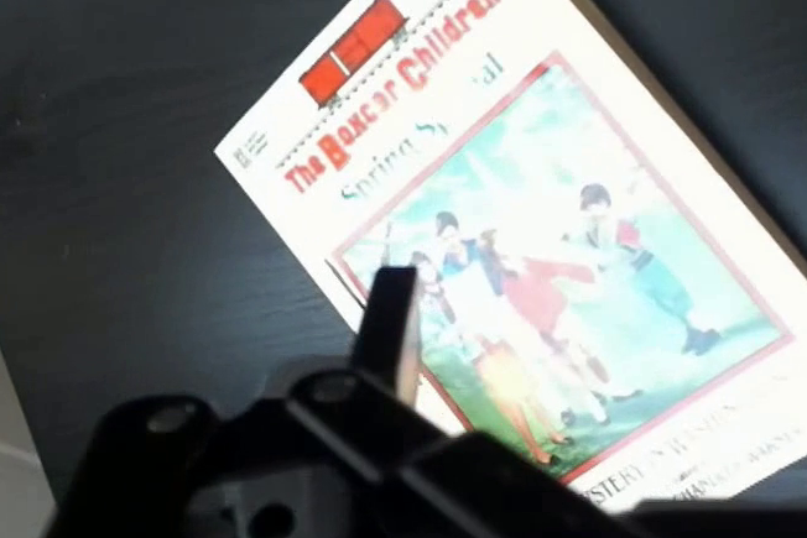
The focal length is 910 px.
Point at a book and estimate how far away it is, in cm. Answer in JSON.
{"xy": [545, 217], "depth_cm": 27.9}
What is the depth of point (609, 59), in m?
0.26
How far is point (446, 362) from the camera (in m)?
0.30
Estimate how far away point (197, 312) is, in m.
0.35
